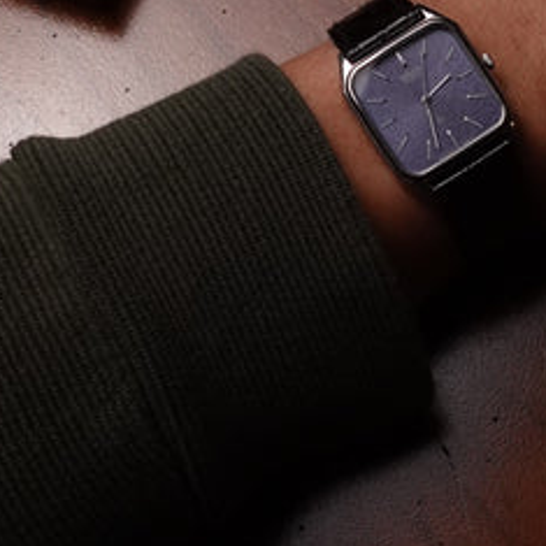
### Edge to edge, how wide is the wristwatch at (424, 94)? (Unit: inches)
1.1 inches

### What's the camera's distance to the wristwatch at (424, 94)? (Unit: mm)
428 millimeters

